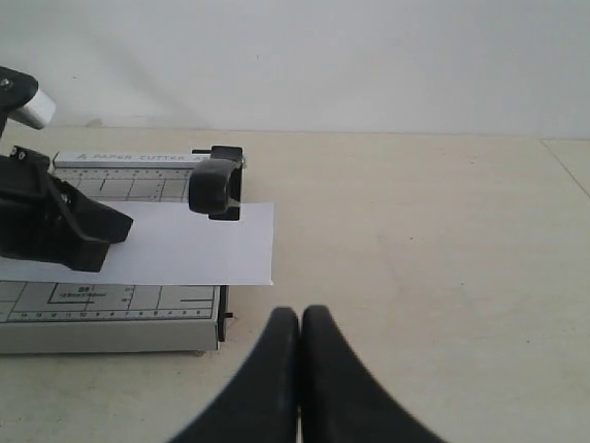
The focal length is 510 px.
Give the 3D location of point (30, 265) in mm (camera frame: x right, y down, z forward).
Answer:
(-208, 35, 407)

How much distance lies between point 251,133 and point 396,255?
0.929 feet

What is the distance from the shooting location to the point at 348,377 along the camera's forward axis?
0.085 m

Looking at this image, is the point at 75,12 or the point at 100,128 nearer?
the point at 75,12

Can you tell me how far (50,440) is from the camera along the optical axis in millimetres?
336

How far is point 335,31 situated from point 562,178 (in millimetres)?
320

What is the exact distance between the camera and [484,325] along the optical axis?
41.9cm

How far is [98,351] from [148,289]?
55 mm

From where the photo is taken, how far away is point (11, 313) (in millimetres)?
369

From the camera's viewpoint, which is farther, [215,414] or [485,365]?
[485,365]

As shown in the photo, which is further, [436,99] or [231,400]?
[436,99]

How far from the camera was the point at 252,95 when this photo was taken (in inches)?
25.25

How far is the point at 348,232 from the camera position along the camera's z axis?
0.510 meters

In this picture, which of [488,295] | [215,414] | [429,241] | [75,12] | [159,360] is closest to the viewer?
[215,414]

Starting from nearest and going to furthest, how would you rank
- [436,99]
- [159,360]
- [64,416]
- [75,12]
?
[64,416] → [159,360] → [75,12] → [436,99]

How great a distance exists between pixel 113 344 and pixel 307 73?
39.4cm

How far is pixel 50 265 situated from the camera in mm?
408

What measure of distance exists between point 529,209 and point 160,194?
390mm

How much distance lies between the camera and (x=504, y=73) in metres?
0.622

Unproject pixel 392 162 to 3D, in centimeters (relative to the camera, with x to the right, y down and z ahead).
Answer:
(12.0, -7.2, 62.1)

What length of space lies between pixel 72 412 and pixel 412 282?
0.285 m

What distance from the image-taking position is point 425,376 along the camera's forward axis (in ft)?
1.246

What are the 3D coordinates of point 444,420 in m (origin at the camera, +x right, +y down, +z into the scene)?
(0.102, 0.136, 0.352)
